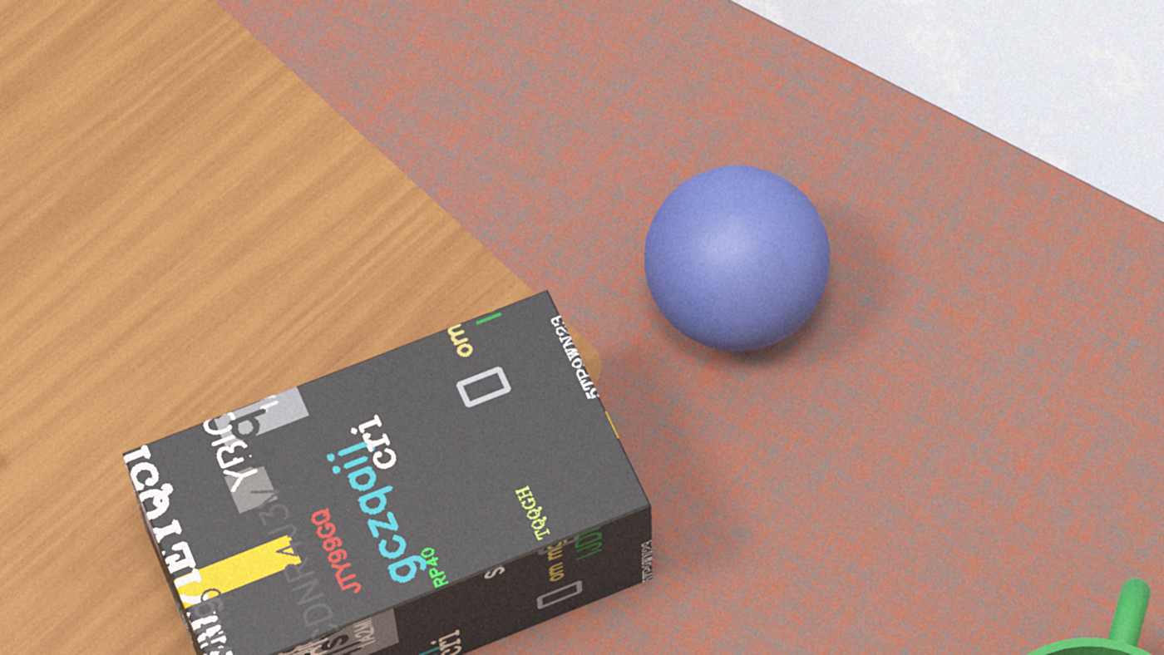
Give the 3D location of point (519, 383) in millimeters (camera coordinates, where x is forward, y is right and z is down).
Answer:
(1264, -22, 19)

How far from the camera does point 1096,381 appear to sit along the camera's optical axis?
1.330 m

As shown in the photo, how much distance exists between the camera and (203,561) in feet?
4.055

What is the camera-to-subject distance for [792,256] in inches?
50.81

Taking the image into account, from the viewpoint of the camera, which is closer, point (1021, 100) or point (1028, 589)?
point (1028, 589)

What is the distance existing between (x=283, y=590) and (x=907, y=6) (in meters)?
1.247

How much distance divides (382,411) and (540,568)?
0.252 ft

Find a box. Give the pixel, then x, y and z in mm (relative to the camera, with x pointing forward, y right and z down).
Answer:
(401, 500), at (1245, -61, 59)

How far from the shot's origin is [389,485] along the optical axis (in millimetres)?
1248

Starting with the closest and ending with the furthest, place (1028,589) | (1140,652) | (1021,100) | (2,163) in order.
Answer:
(1140,652) → (1028,589) → (2,163) → (1021,100)

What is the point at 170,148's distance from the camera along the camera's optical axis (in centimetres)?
138.3

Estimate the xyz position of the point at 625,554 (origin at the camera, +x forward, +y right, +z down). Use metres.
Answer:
(1.268, 0.015, 0.078)

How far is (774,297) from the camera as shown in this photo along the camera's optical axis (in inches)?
50.81

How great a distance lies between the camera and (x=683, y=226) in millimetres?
1294

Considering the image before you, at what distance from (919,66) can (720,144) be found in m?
1.018

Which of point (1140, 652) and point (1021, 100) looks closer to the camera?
point (1140, 652)

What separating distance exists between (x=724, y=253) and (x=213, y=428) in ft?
0.617

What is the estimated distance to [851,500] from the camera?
4.298 feet
